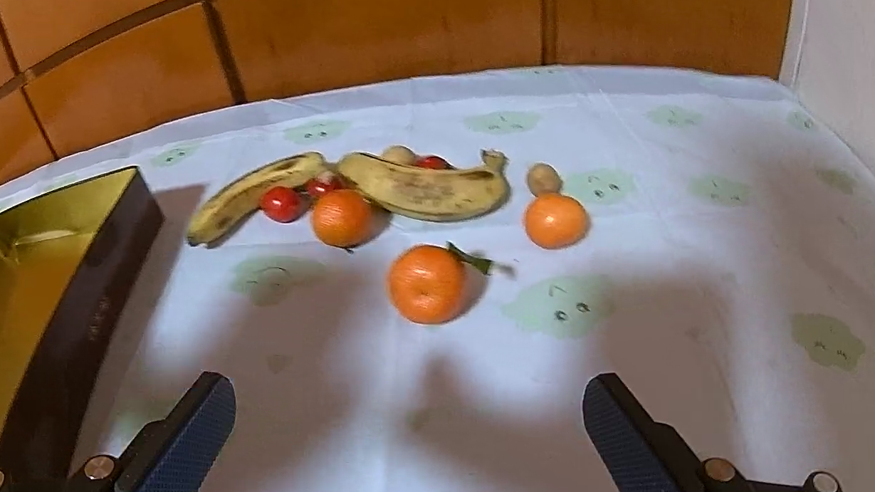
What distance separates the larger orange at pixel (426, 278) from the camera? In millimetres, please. 218 millimetres
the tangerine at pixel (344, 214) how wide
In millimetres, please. 41 millimetres
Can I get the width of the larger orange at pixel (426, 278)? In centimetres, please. 4.0 centimetres
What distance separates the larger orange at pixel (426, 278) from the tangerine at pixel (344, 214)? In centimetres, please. 8.3 centimetres
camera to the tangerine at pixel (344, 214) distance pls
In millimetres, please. 274 millimetres
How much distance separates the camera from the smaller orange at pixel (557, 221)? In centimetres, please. 25.2 centimetres
